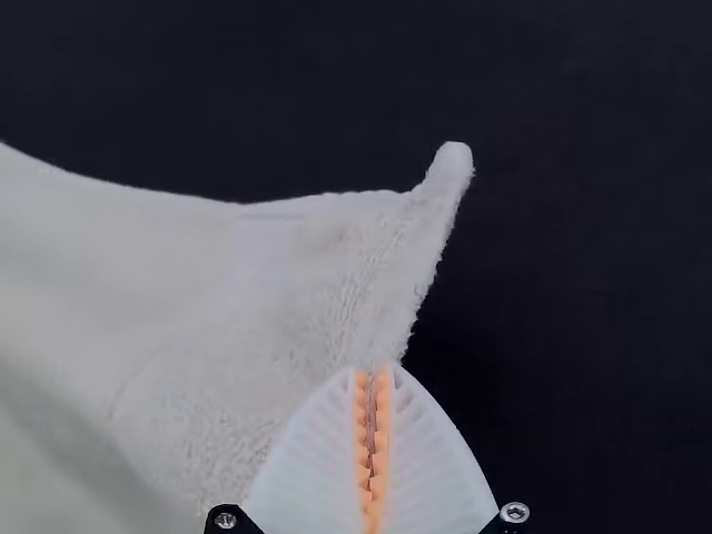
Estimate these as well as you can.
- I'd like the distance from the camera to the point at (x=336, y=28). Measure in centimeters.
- The depth is 26.6 centimeters.
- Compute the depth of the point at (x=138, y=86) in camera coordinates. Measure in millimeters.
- 299 millimeters from the camera.
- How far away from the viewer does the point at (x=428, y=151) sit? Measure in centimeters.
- It's roughly 22.1 centimeters from the lens.
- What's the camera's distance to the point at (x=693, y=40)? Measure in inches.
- Roughly 8.2 inches from the viewpoint.
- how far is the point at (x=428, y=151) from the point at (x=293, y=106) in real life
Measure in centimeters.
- It's about 6.8 centimeters.
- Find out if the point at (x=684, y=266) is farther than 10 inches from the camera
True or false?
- false
